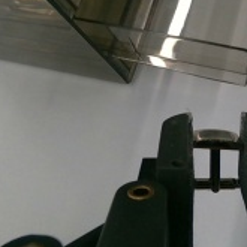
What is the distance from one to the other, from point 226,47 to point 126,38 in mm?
57

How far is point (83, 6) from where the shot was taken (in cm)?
16.5

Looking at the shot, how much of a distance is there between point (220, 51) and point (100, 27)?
0.213 ft

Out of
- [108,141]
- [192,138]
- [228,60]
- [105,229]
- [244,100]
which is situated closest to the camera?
[105,229]

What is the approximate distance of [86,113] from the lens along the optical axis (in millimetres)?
233

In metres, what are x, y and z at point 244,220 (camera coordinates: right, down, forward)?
(0.068, 0.055, 0.174)

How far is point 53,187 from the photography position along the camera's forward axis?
8.90 inches

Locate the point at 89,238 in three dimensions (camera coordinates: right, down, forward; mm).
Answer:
(-7, 24, 71)

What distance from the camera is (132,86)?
22.5 centimetres

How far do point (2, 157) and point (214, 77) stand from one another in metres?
0.159

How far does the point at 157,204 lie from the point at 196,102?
14.5 centimetres

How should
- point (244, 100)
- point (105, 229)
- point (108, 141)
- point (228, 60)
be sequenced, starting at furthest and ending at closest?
point (108, 141), point (244, 100), point (228, 60), point (105, 229)

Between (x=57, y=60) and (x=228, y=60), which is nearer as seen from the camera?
(x=228, y=60)

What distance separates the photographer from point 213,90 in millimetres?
202

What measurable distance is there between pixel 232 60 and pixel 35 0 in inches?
3.71

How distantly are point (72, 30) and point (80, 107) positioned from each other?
0.078 metres

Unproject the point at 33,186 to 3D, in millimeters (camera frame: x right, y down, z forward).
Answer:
(-58, 42, 232)

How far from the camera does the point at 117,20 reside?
203 mm

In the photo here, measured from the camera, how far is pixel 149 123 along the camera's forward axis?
0.213 meters

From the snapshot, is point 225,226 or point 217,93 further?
point 217,93

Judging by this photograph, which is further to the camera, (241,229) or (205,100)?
(205,100)

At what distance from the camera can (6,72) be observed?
0.882 feet

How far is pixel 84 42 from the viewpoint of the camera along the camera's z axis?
0.176 metres
